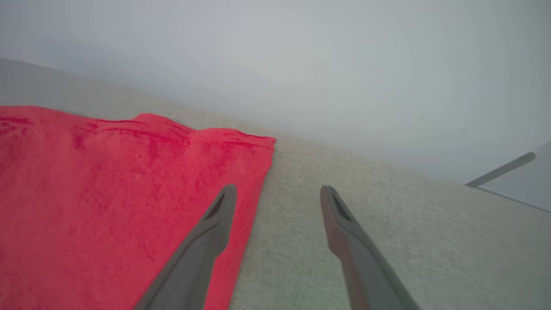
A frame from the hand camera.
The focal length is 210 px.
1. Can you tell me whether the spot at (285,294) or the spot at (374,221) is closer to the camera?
The spot at (285,294)
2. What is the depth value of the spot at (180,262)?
Approx. 67 mm
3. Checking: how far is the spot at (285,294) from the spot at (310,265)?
Approx. 30 mm
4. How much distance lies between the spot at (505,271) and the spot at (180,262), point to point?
Approx. 291 mm
